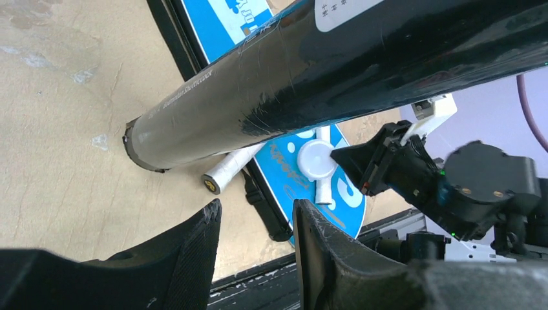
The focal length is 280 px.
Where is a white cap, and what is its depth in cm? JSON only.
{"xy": [316, 164], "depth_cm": 48.9}
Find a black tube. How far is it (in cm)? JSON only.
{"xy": [303, 77], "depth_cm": 12.1}
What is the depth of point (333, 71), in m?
0.112
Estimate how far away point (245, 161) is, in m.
0.367
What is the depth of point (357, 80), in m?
0.109
